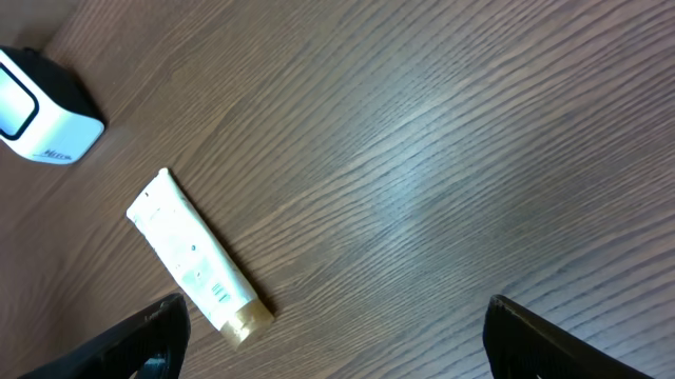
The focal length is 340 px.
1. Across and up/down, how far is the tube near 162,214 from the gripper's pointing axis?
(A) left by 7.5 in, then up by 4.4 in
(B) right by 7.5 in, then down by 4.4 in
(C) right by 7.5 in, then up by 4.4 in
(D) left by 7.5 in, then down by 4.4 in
(D)
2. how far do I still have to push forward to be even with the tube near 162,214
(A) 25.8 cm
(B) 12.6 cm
(A)
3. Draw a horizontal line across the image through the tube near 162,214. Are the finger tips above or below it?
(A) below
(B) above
(A)
